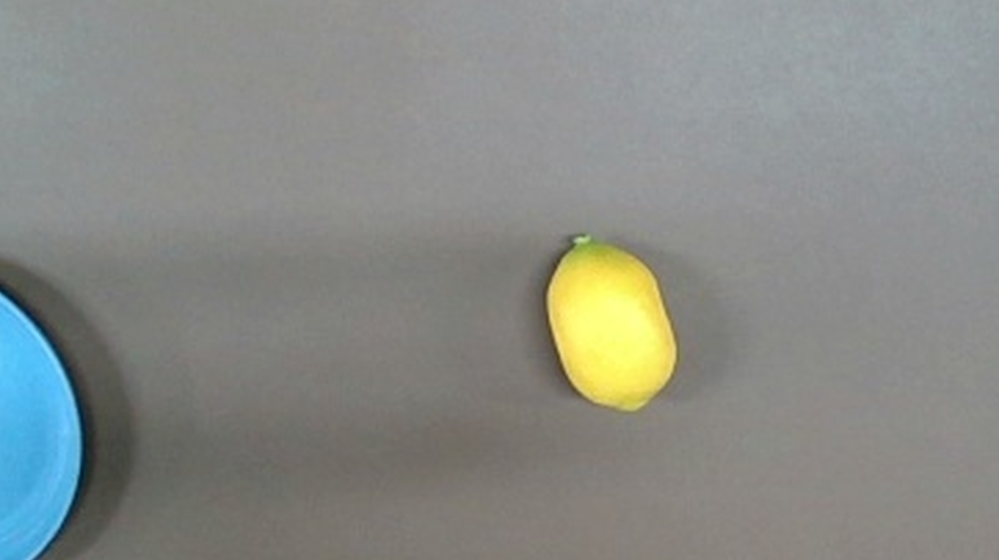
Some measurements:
<question>Sanity check: how long is the lemon really? Tell me briefly.</question>
<answer>Somewhere around 92 millimeters.</answer>
<question>how wide the lemon is? Tell me briefly.</question>
<answer>Maybe 57 millimeters.</answer>
<question>From the camera, how far is the lemon? Tell me briefly.</question>
<answer>528 millimeters, roughly.</answer>
